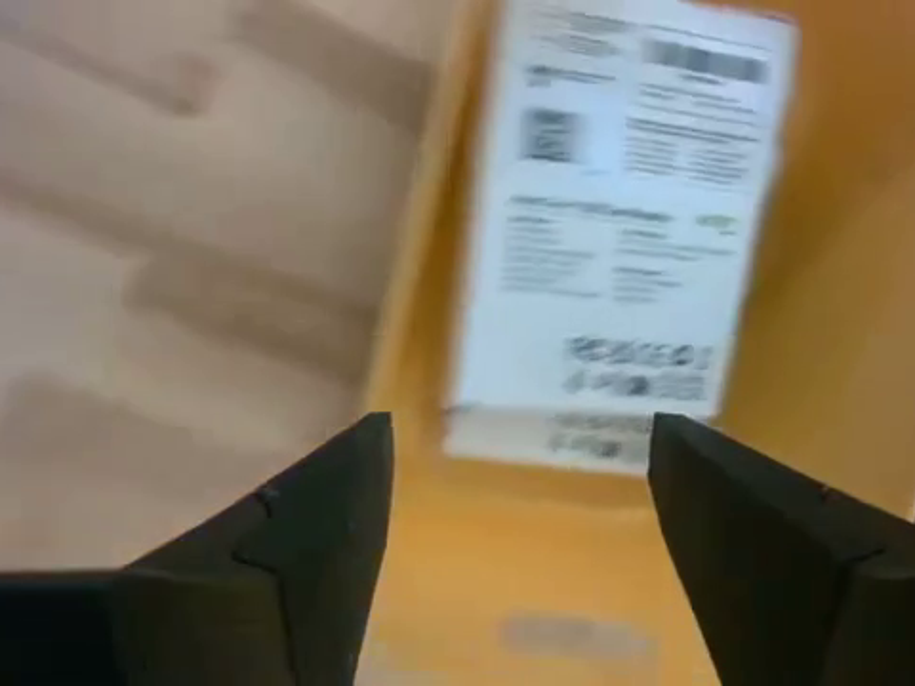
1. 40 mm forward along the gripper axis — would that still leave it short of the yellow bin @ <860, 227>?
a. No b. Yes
b
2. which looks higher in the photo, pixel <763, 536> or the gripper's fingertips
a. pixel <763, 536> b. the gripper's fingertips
b
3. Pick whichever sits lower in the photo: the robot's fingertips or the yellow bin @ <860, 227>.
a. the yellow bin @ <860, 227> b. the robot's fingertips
b
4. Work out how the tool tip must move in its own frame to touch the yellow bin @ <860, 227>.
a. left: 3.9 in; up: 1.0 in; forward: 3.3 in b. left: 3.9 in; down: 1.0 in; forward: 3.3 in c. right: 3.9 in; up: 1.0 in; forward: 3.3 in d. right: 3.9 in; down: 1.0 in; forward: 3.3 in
c
